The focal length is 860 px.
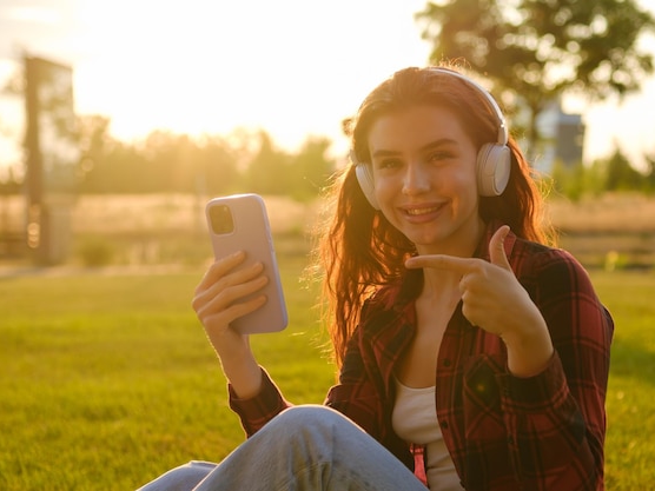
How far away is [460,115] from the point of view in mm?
2156

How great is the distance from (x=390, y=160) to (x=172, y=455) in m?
2.61

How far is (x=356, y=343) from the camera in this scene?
2.44 metres

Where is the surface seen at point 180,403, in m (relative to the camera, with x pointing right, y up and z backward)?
(-0.95, -1.02, -5.54)

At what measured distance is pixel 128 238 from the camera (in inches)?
1500

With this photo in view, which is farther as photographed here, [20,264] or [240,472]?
[20,264]

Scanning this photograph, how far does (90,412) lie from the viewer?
5326 millimetres

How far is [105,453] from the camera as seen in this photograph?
434 cm

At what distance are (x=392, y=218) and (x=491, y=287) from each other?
2.14ft

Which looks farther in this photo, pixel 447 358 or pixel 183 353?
pixel 183 353

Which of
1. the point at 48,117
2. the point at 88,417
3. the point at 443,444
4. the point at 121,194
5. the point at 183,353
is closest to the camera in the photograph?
the point at 443,444

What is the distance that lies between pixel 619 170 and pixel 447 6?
2415 cm

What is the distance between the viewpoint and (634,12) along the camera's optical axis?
22.7 metres

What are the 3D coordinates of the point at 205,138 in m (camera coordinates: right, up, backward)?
(-11.33, 9.96, -79.64)

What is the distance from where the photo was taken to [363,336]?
95.0 inches

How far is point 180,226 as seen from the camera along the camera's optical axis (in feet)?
123

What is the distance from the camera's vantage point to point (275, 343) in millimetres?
8079

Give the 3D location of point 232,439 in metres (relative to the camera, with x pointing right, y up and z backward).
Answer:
(-0.51, -1.05, -4.63)

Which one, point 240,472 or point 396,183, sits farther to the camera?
point 396,183

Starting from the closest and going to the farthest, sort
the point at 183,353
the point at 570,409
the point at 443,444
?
the point at 570,409
the point at 443,444
the point at 183,353

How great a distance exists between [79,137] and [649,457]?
23.4m

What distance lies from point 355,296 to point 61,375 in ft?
15.2

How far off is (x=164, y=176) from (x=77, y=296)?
6605 centimetres
